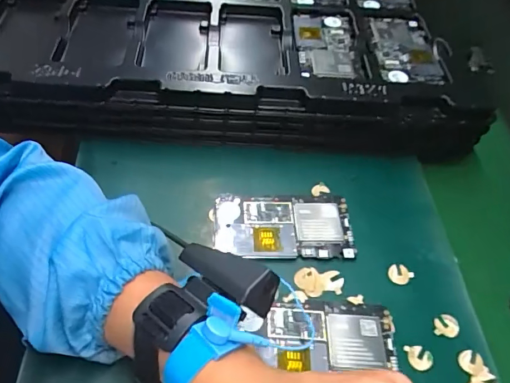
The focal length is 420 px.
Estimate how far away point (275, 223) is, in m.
0.386
